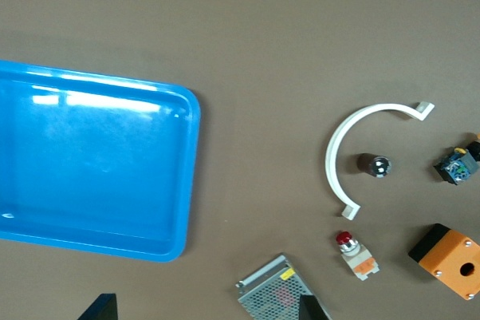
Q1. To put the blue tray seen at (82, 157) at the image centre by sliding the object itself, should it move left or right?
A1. right

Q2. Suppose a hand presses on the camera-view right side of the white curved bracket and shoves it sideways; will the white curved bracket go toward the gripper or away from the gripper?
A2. toward the gripper

